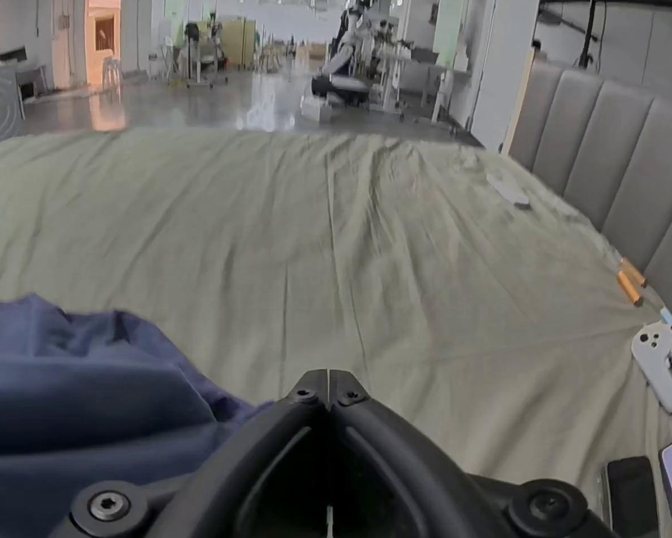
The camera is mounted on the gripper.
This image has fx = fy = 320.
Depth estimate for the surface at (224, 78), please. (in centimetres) It's 494.7 centimetres away.
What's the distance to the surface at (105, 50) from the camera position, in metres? Depth: 4.554 metres.
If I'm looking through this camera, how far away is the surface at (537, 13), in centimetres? 152.9 centimetres, roughly.
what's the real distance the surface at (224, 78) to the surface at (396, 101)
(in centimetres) Close to 330.8 centimetres.
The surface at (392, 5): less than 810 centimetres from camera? yes
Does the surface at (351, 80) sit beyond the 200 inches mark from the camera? no
